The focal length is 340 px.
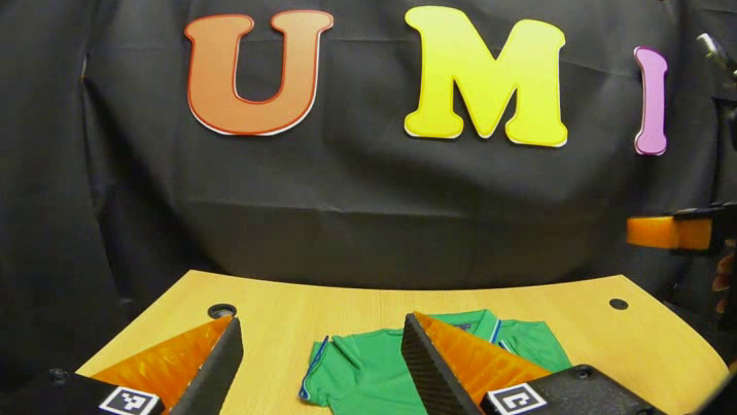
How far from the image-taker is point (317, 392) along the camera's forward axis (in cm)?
35.8

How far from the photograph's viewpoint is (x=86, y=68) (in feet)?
1.557

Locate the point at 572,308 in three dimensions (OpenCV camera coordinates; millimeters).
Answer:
(436, 244, 566)

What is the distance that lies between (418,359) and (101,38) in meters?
0.861

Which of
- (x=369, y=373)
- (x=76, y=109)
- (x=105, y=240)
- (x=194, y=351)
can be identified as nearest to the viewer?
(x=194, y=351)

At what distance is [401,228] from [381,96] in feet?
0.937

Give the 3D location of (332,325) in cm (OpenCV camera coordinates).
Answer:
(-5.5, 22.9, 52.4)

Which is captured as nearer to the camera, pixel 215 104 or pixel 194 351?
pixel 194 351

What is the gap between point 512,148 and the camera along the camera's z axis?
58.9 cm

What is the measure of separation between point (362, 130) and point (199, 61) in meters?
0.377

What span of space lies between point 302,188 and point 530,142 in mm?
460

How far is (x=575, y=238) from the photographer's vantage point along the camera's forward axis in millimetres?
641

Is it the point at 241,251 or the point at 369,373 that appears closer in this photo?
the point at 369,373

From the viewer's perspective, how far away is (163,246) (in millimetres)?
640

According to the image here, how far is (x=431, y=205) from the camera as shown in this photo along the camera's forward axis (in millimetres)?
621

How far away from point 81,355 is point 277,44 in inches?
37.56

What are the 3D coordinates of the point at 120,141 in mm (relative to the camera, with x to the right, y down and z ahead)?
(-528, -155, 546)

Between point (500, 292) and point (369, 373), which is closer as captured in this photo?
point (369, 373)

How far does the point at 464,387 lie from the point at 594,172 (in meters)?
0.687

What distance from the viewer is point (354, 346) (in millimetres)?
468

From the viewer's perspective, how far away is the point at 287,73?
0.560 metres

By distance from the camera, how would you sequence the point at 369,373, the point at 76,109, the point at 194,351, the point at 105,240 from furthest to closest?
the point at 105,240 > the point at 76,109 > the point at 369,373 > the point at 194,351

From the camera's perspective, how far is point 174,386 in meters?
0.078
